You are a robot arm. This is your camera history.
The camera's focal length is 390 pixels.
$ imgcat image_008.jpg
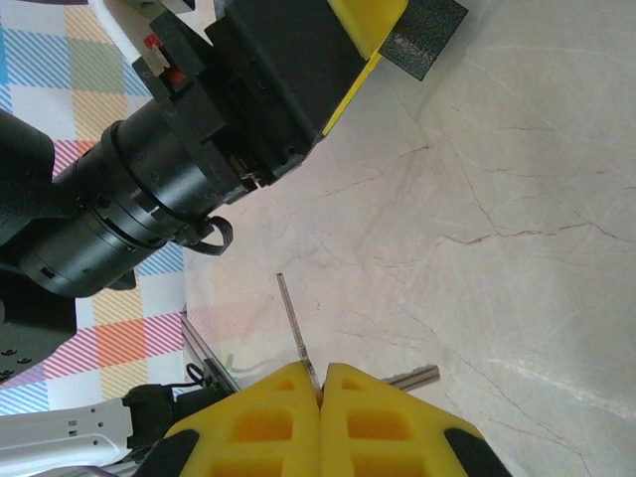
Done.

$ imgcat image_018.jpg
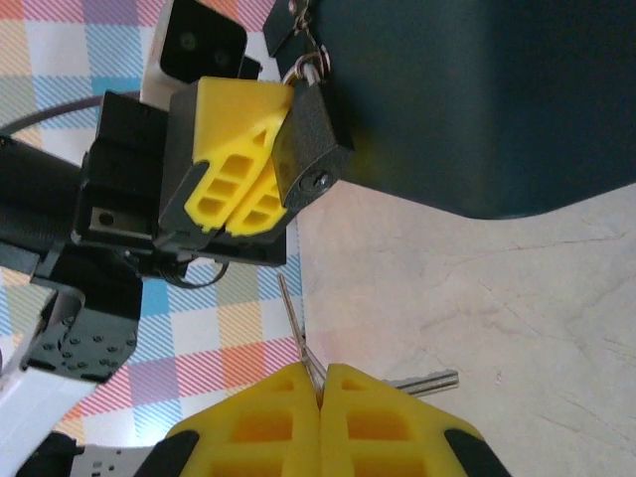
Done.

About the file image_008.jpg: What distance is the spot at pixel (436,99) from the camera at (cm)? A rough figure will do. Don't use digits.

Nineteen centimetres.

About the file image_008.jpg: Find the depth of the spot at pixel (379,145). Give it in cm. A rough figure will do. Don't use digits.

Twenty-three centimetres.

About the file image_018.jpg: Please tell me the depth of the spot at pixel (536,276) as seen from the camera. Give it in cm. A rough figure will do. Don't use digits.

Twenty-two centimetres.

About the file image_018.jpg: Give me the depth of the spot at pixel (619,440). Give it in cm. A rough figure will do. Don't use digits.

Eighteen centimetres.

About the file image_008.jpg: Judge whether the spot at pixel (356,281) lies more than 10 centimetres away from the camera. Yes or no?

Yes.

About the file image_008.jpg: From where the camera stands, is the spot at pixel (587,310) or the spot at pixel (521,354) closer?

The spot at pixel (587,310).

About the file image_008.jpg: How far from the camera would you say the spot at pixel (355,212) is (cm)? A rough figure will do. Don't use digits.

Twenty-six centimetres.

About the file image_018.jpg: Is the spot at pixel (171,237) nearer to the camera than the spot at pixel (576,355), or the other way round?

The spot at pixel (171,237).

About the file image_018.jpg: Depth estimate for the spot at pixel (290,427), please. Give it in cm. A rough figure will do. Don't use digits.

Seven centimetres.

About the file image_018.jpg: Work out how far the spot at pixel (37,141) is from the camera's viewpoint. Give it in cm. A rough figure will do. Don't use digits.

Sixty-five centimetres.

